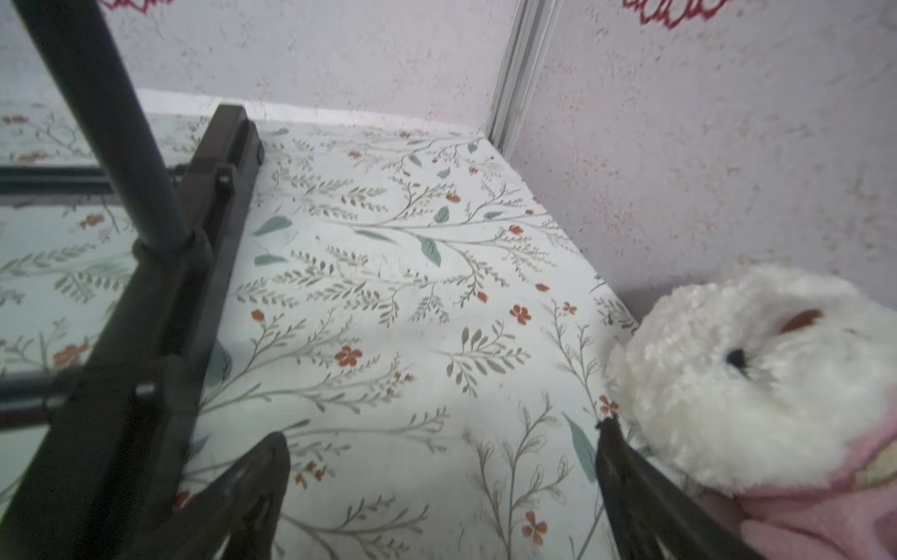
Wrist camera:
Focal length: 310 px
fingers to the white teddy bear near (752, 378) forward along the gripper's axis: 5 cm
the white teddy bear near (752, 378) sideways correction: right 14 cm
